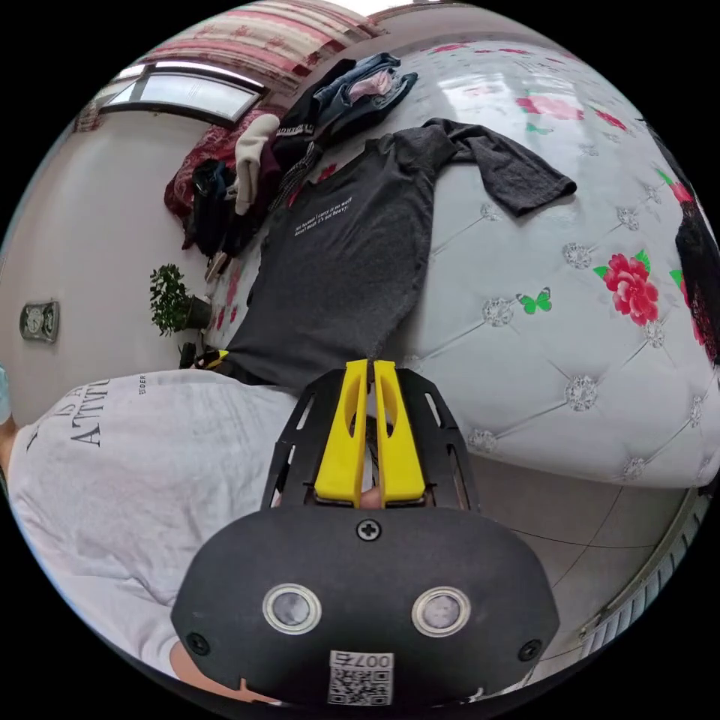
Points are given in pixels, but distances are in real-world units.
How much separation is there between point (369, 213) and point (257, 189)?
572 mm

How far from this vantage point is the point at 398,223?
256mm

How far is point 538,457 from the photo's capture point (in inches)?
6.08

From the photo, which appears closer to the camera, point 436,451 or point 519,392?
point 436,451

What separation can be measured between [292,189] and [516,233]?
0.743m

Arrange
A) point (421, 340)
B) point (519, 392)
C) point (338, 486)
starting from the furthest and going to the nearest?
point (421, 340)
point (519, 392)
point (338, 486)

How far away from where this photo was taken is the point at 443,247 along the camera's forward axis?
0.225 metres

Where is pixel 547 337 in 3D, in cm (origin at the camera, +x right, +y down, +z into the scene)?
(17.5, -2.7, 15.1)

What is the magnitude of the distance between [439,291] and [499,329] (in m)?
0.083

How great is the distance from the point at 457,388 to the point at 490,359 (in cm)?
4.6

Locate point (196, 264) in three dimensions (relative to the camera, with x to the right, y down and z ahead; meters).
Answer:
(-1.225, -0.758, 1.159)

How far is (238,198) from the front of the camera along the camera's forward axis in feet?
1.754

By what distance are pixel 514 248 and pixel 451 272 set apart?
7.9cm

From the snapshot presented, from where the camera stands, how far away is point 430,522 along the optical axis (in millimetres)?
45

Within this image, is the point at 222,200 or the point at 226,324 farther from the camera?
the point at 226,324

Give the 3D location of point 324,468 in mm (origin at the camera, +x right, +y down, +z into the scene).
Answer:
(-13, 34, 65)

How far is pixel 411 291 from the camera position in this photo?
0.790ft

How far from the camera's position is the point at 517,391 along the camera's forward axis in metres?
0.168

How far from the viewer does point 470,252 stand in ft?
0.667

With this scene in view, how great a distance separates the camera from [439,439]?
73 mm

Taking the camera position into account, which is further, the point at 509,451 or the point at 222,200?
the point at 222,200

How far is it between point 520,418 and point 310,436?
0.196 metres

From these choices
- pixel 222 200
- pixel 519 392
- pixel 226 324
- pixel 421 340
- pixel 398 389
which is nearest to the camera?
pixel 398 389
